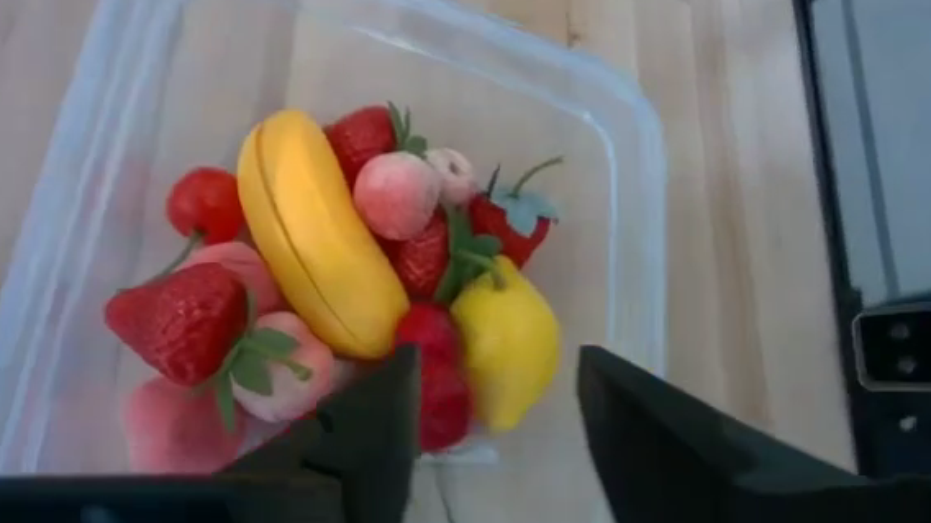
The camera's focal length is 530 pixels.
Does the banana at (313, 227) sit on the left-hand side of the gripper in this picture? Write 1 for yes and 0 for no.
1
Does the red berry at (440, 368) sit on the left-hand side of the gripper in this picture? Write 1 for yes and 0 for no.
1
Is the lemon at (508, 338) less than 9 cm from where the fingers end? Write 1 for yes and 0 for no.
1
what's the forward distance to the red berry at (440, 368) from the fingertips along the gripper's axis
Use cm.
4.4 cm
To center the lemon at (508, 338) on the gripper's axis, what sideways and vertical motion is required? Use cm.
right by 0.9 cm, then down by 2.5 cm
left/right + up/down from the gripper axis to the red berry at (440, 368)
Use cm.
left by 1.4 cm, then down by 2.6 cm
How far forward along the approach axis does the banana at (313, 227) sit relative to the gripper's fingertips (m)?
0.057 m
